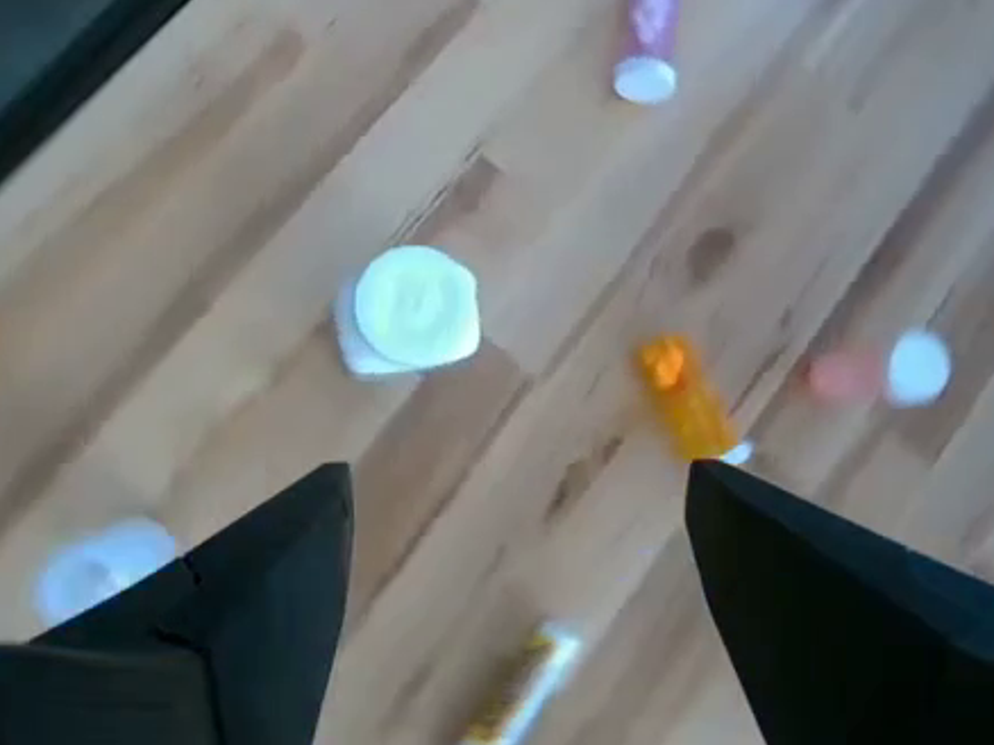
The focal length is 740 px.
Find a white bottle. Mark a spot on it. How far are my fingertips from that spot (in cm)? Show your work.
Where the fingertips would meet: at (533, 489), depth: about 10.9 cm
White bottle: at (409, 314), depth: about 23.9 cm
Ahead = object depth - fingertip depth = 23.9 - 10.9 = 13.0 cm
Right of the fingertips: about -2.8 cm
Down from the fingertips: about -3.5 cm
Distance = sqrt(ahead^2 + right^2 + down^2) = sqrt(13.0^2 + (-2.8)^2 + (-3.5)^2) = 13.8 cm
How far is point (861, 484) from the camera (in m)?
0.346
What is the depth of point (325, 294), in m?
0.314
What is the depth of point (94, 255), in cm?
30.1
